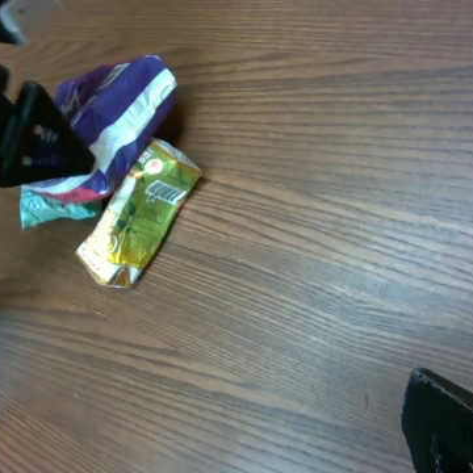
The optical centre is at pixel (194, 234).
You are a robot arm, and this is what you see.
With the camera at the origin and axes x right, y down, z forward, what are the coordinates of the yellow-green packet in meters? (-0.069, 0.017, 0.369)
